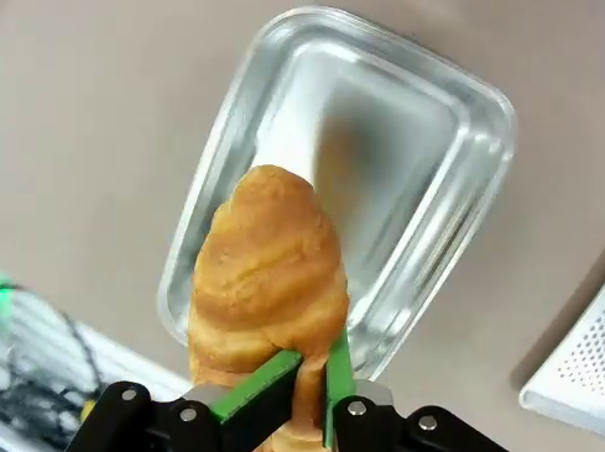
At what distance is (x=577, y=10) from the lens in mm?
201

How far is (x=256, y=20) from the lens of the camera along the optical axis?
22.7cm

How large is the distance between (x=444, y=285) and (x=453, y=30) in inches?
6.11

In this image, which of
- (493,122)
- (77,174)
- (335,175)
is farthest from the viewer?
(77,174)

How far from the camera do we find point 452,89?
20.7 centimetres

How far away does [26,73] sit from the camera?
0.821ft

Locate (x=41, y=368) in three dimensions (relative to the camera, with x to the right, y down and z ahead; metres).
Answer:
(-0.367, 0.200, 0.532)

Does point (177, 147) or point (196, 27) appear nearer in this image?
point (196, 27)

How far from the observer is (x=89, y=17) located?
0.768 ft

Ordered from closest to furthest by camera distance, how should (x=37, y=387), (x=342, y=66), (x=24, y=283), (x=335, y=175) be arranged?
(x=342, y=66) < (x=335, y=175) < (x=24, y=283) < (x=37, y=387)

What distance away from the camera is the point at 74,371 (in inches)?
20.55

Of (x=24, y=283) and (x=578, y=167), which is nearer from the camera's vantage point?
(x=578, y=167)

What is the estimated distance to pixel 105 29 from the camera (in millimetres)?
236

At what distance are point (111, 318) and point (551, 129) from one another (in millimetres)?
324

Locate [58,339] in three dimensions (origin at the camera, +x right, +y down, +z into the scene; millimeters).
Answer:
(-314, 145, 504)

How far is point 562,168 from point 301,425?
21.1cm

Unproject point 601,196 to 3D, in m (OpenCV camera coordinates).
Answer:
(0.189, -0.018, 0.239)

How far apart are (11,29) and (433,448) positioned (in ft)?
1.086

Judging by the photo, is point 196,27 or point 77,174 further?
point 77,174

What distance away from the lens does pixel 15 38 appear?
0.242 meters

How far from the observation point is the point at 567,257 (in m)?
0.256

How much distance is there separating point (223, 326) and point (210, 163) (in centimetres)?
9.6

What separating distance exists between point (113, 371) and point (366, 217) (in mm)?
420
